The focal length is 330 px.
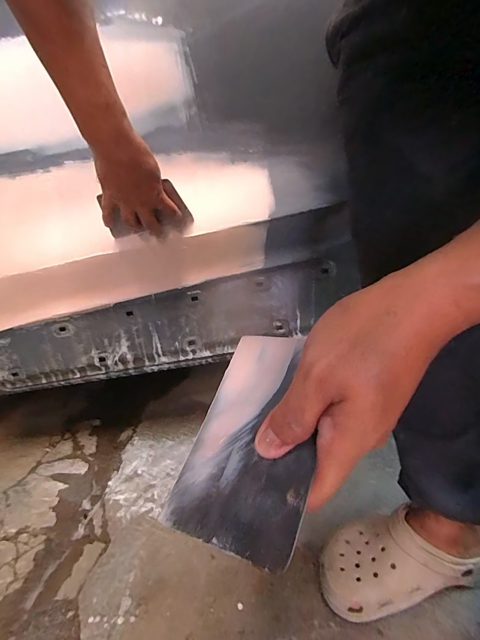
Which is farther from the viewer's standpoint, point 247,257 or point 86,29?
point 247,257

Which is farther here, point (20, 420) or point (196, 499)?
point (20, 420)

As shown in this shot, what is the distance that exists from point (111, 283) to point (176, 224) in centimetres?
17.0

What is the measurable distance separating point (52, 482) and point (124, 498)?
218mm

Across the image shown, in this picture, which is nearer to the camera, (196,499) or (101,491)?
(196,499)

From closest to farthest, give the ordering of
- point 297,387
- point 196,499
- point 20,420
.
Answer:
point 297,387 < point 196,499 < point 20,420

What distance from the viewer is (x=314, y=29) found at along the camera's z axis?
605 millimetres

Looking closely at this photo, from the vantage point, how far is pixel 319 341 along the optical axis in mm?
173

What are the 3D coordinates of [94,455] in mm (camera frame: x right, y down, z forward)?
(-382, 354, 863)

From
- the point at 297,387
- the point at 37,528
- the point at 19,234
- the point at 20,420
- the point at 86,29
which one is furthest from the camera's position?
the point at 20,420

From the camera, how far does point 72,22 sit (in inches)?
12.74

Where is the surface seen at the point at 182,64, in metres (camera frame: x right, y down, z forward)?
(-0.091, -0.401, 0.517)

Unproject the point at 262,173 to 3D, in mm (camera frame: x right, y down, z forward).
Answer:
(39, -256, 578)

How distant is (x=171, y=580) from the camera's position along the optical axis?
53.3cm

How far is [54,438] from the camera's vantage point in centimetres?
94.1

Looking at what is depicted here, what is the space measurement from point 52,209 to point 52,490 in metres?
0.628

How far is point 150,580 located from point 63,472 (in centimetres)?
40.0

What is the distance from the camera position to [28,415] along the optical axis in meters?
0.993

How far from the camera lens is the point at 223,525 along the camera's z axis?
182mm

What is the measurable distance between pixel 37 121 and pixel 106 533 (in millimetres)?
737

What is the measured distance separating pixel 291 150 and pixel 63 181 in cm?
39.2

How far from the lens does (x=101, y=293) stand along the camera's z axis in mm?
624

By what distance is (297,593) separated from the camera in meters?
0.483
